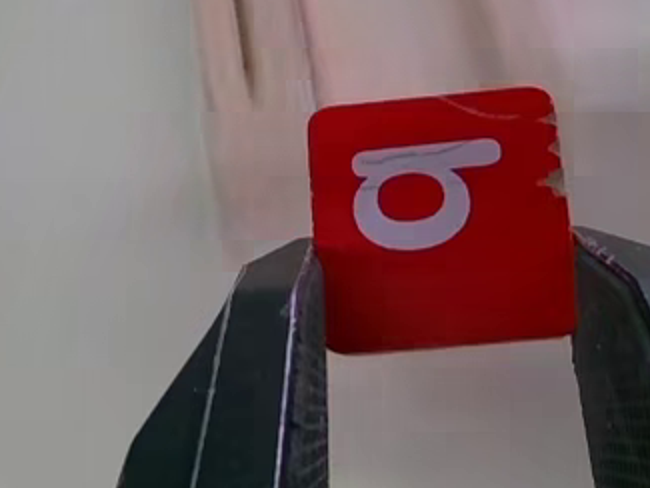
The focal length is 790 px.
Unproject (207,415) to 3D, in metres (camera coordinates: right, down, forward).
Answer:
(-0.010, 0.014, 0.067)

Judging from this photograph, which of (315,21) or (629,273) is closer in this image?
(629,273)

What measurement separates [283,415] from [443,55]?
8.8cm

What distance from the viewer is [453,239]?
0.314 ft

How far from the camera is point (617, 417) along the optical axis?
0.078 metres

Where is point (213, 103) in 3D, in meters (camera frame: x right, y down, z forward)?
(-0.019, -0.024, 0.132)

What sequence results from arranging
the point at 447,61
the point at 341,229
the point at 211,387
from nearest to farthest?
the point at 211,387
the point at 341,229
the point at 447,61

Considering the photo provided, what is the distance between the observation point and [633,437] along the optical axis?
7.2cm

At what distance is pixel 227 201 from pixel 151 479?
0.224 ft

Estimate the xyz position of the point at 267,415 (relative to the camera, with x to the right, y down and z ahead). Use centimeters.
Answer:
(-0.5, 1.4, 6.6)

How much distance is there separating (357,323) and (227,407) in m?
0.032

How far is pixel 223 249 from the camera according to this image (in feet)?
0.407

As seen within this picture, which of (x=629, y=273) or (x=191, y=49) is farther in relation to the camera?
(x=191, y=49)

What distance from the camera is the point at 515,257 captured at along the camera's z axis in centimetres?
9.4

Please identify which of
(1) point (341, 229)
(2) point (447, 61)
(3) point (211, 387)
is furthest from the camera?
(2) point (447, 61)

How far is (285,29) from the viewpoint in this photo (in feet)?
0.451

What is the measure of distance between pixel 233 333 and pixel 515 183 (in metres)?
0.042

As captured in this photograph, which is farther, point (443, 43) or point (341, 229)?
point (443, 43)

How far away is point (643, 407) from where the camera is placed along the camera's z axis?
69mm

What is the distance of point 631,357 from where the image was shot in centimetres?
7.2

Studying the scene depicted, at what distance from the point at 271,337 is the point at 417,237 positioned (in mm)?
30

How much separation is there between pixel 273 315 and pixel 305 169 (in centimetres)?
5.5

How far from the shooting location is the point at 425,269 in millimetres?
95
